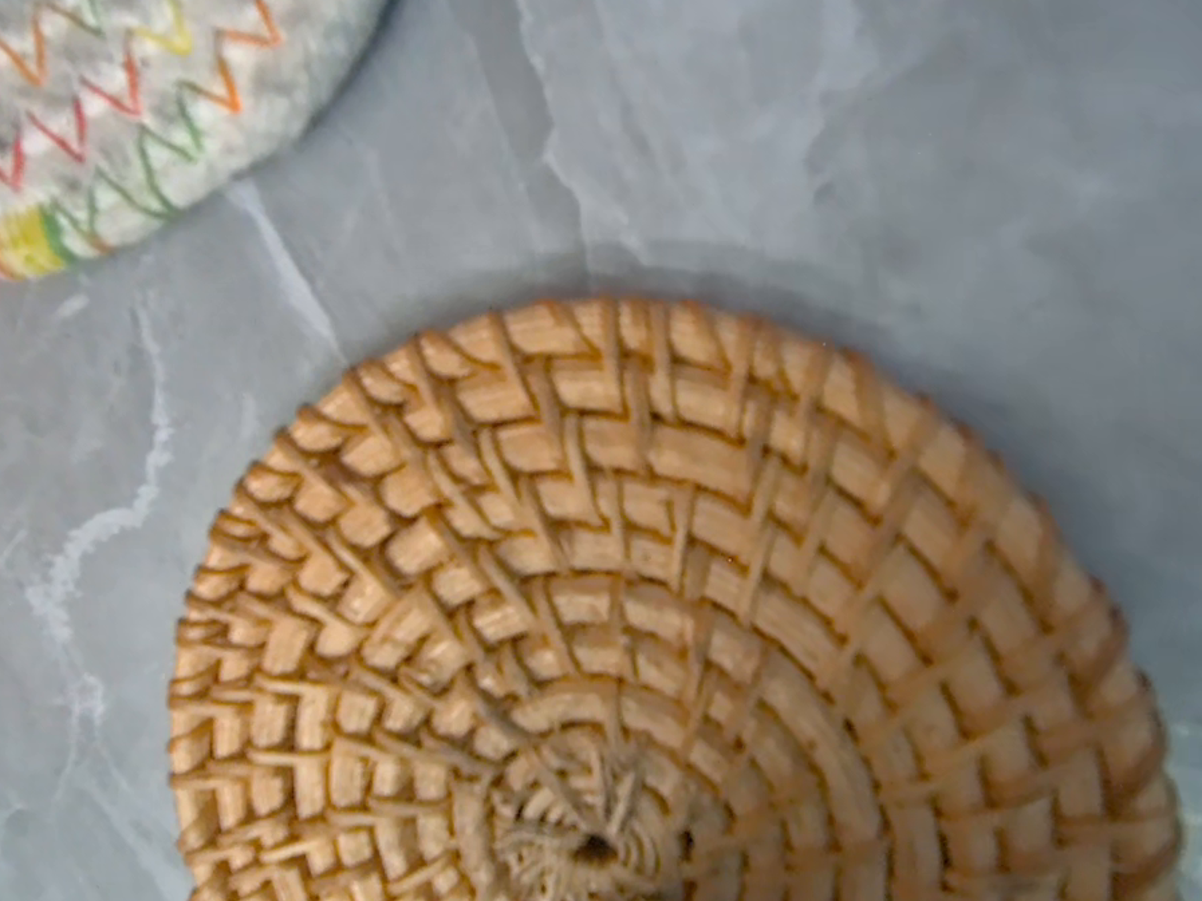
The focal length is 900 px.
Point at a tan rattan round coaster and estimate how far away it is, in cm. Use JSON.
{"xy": [650, 644], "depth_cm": 8.8}
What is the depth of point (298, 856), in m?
0.104
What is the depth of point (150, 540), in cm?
10.7
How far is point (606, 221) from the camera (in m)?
0.088
